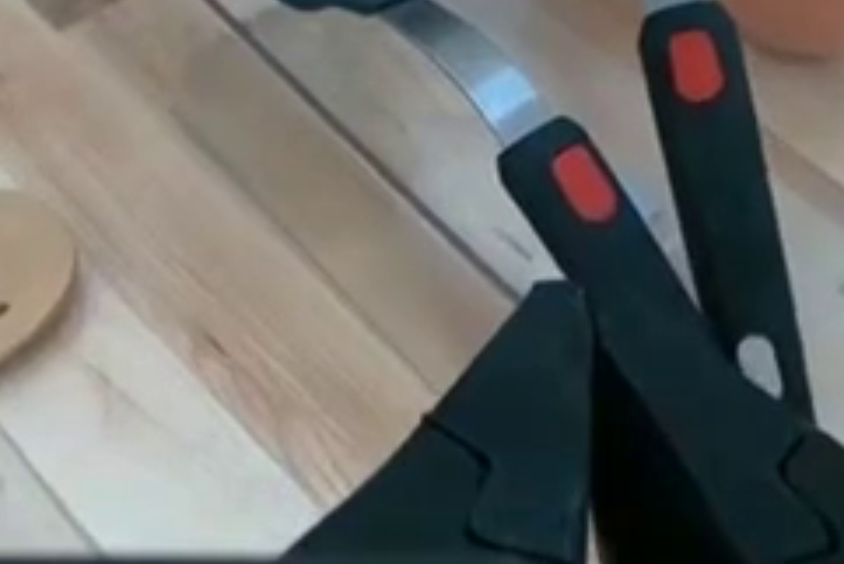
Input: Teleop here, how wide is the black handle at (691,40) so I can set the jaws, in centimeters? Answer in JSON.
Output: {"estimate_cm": 2.5}
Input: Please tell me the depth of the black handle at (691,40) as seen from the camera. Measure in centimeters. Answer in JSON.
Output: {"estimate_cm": 30.8}
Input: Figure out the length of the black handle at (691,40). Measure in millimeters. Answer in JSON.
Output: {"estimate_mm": 90}
